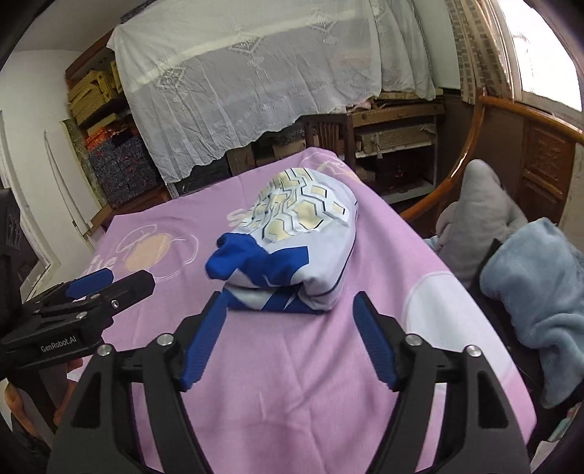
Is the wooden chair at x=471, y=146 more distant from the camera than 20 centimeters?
yep

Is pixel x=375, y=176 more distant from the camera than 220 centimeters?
nope

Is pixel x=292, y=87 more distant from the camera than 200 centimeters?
nope

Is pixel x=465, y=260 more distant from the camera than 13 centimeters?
yep

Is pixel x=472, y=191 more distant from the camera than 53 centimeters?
nope

